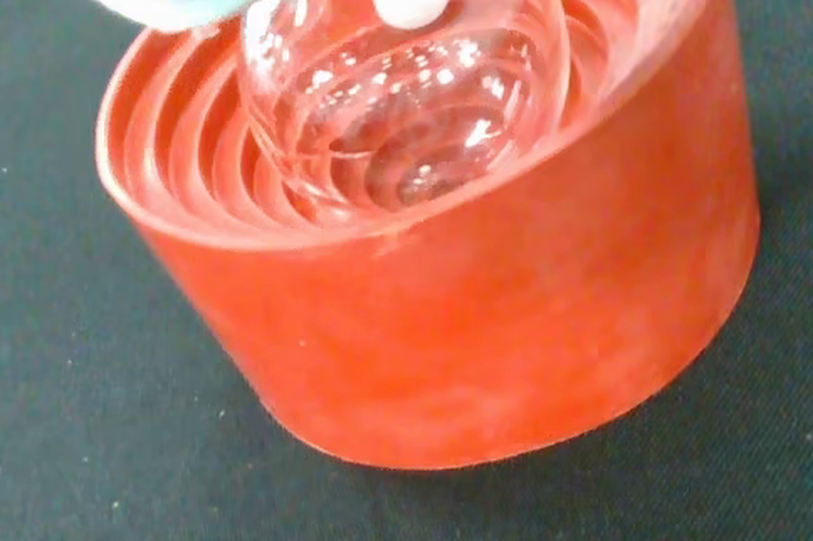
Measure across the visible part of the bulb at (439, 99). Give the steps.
Real size: about 4.9 cm
Opposite edges: (242, 99), (563, 99)
Apparent size = 563 - 242 = 321 px
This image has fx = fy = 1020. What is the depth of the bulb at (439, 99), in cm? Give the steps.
Depth = focal length * real size / apparent size = 1020 * 4.9 / 321 = 15.6 cm
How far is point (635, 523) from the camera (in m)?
0.144
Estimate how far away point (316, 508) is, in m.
0.165
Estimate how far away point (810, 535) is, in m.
0.134
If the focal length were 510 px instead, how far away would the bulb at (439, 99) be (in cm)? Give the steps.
Depth = focal length * real size / apparent size = 510 * 4.9 / 321 = 7.8 cm
